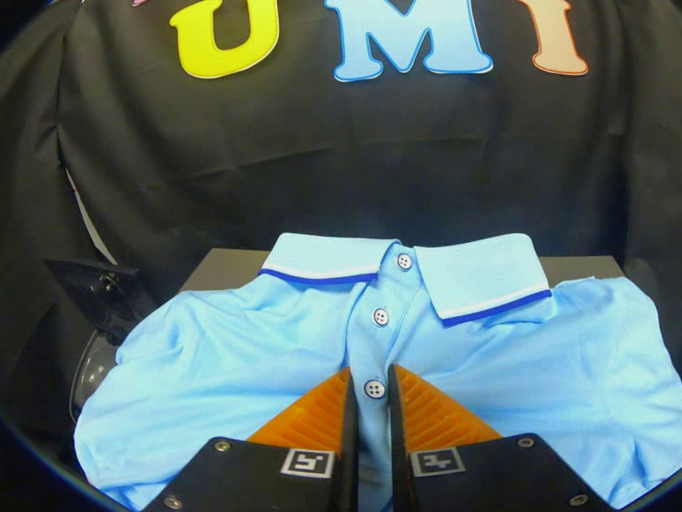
Question: I wonder if the point at 421,213 is further away from the camera than the light blue polo shirt at pixel 224,356.
(1) Yes
(2) No
Answer: 1

Question: Estimate depth: the point at 464,90.
(1) 77.8 cm
(2) 50.0 cm
Answer: 2

Question: Work out which of the point at 196,333 and the point at 595,197 is closer to the camera.
(1) the point at 595,197
(2) the point at 196,333
Answer: 2

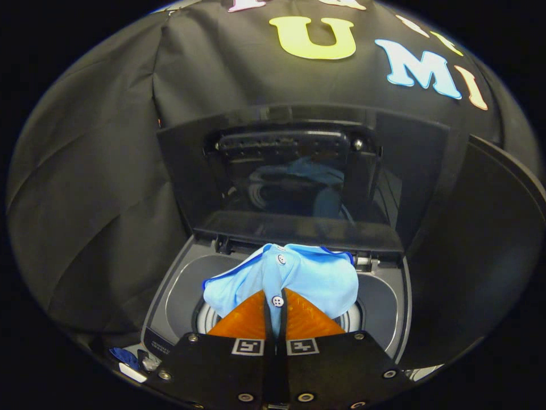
Question: I wonder if the point at 424,140 is further away from the camera than the point at 220,262.
(1) Yes
(2) No
Answer: 2

Question: Estimate depth: the washing machine at pixel 177,285.
(1) 35.7 cm
(2) 23.8 cm
Answer: 2

Question: Work out which of the point at 322,121 and the point at 249,163 is closer to the camera.
(1) the point at 322,121
(2) the point at 249,163
Answer: 1

